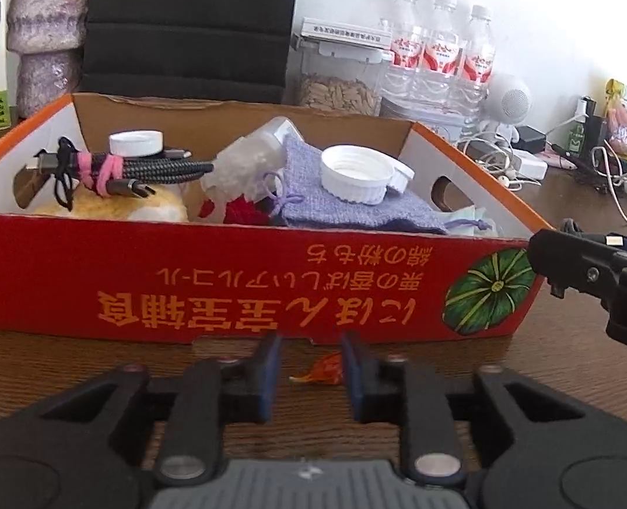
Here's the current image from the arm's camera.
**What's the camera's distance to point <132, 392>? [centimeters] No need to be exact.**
Close to 8 centimeters.

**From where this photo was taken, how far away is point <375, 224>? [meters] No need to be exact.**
It's about 0.21 meters away.

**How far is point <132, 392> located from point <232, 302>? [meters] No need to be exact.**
Roughly 0.11 meters in a straight line.

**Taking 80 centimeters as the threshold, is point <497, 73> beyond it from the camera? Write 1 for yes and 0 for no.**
0

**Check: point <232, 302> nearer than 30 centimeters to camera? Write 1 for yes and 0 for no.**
1

